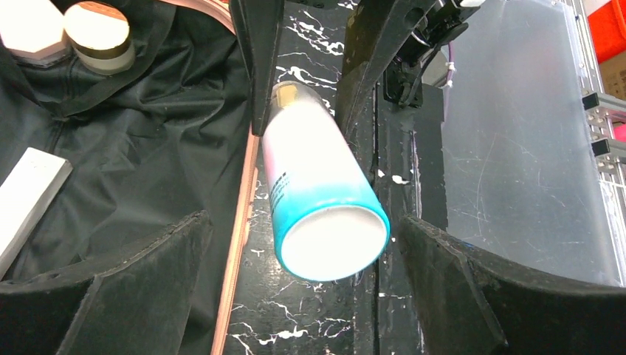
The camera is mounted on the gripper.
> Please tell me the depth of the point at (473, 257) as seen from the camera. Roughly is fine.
That's 9 centimeters.
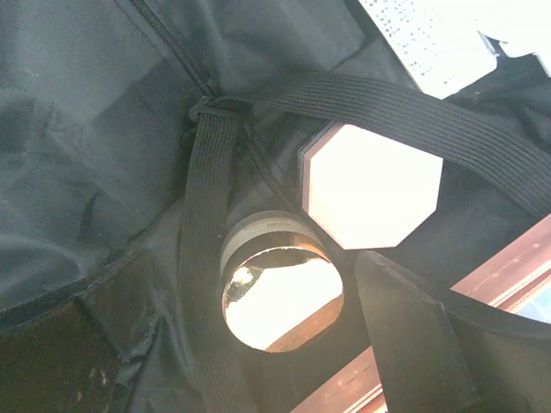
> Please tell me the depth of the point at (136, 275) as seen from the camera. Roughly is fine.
That's 13 centimeters.
